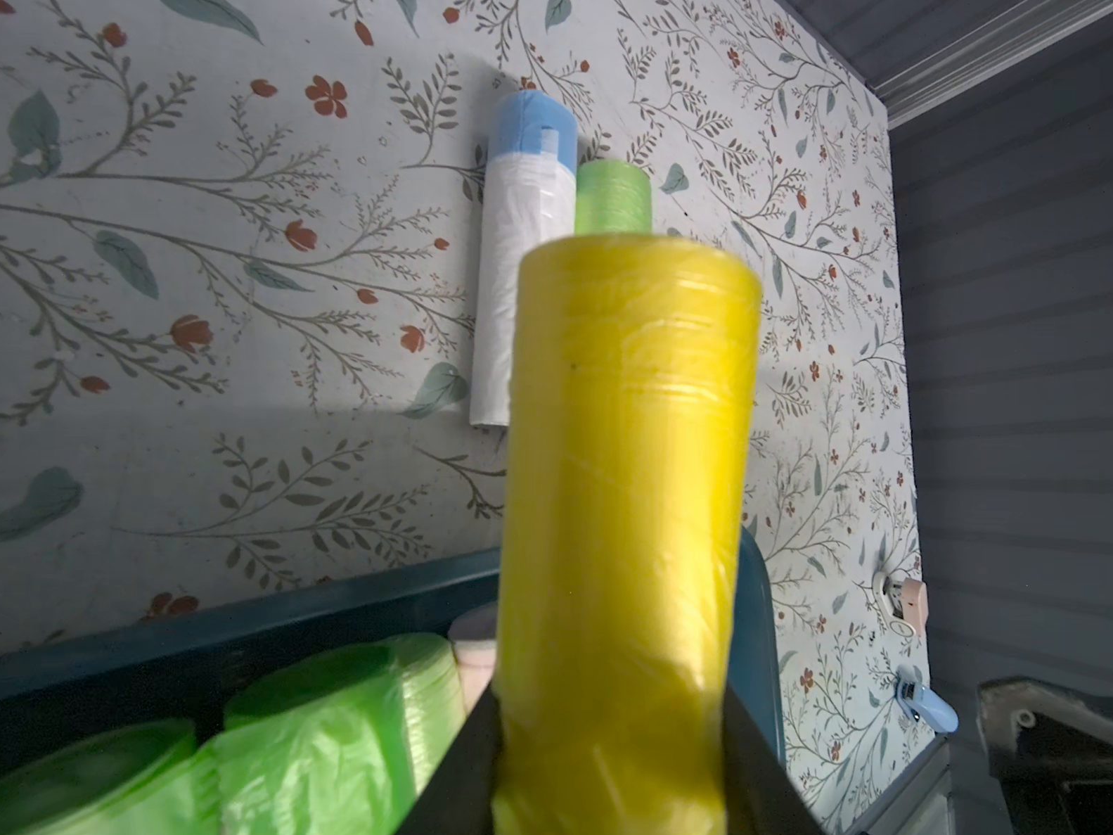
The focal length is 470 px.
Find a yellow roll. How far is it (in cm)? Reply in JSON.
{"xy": [638, 311], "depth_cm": 6.6}
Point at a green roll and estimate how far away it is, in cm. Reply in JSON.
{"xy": [611, 186], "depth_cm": 23.7}
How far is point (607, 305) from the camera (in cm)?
6.6
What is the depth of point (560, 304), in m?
0.068
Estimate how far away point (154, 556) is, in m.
0.159
